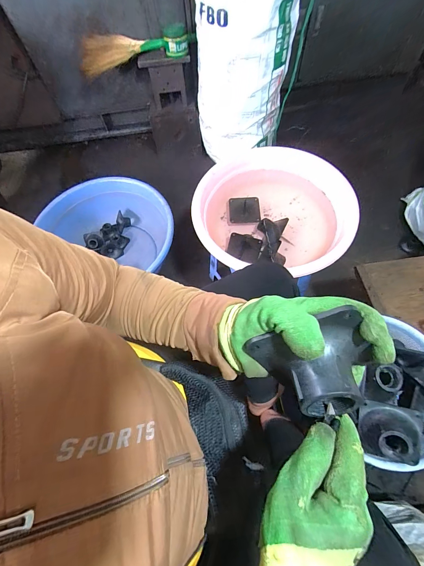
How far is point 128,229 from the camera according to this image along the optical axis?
1.417m

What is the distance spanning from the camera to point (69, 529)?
13.8cm

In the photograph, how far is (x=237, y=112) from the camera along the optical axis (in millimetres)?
1247

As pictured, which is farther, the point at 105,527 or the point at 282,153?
the point at 282,153

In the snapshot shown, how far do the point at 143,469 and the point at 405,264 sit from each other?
83.8cm

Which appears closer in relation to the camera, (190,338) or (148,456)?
(148,456)

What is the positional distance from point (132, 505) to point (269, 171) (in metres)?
0.872

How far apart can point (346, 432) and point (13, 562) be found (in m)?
0.210

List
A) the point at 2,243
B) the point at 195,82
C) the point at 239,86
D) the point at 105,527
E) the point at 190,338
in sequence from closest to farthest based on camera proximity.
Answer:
the point at 105,527 < the point at 2,243 < the point at 190,338 < the point at 239,86 < the point at 195,82

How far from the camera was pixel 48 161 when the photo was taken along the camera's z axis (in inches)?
71.68

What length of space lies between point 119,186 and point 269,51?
0.840 m

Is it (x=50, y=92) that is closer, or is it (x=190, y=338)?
(x=190, y=338)

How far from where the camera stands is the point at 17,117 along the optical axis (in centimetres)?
167.5

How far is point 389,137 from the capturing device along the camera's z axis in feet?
5.231

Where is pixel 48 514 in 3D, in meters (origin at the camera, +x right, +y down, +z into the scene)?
(-0.082, 0.115, 0.134)

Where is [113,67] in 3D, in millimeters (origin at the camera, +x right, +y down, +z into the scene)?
(-497, -1087, 1355)

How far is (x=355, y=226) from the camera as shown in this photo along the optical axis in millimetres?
719

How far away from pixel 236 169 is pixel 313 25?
3.537 ft

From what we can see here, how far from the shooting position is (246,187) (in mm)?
853

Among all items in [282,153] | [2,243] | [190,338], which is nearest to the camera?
[2,243]

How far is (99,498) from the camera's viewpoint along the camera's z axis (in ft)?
0.510

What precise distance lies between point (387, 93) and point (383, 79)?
0.099 metres

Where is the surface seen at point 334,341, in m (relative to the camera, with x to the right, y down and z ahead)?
(0.095, 0.045, 0.208)
